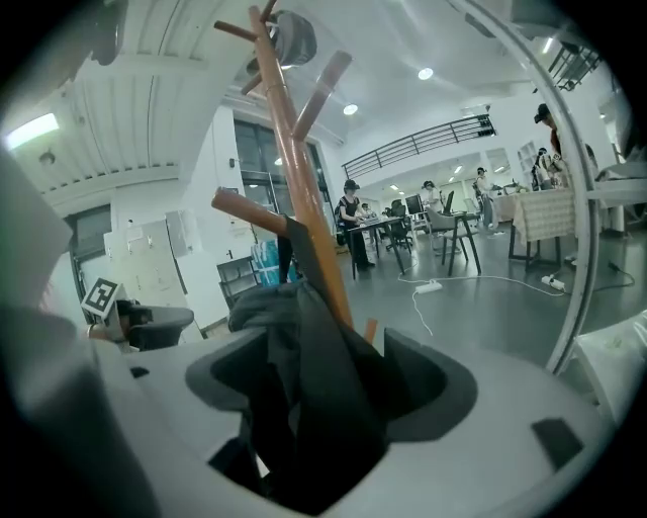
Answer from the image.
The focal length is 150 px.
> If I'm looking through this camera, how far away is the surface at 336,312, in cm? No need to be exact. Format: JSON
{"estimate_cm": 16}
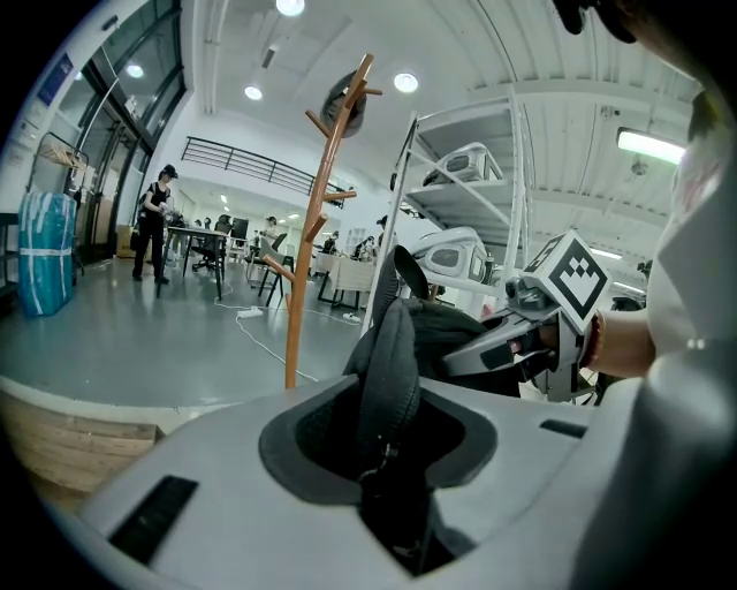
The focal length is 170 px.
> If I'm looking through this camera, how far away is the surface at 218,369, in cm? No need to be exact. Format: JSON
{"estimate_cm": 73}
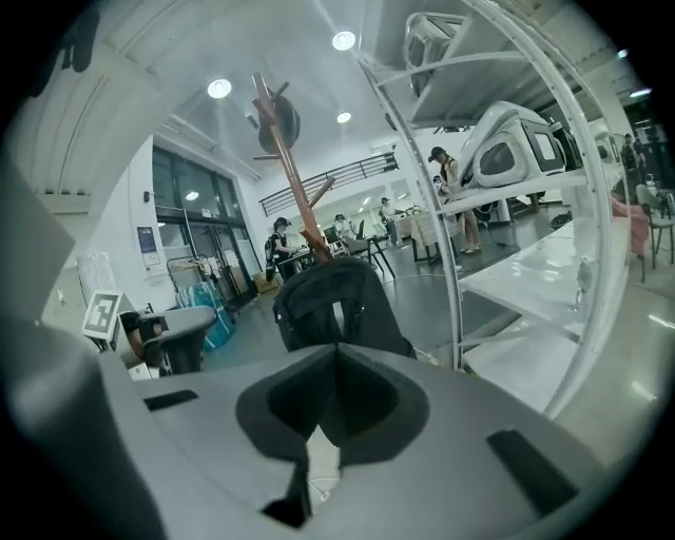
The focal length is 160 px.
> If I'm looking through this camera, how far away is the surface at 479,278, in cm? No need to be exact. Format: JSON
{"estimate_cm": 58}
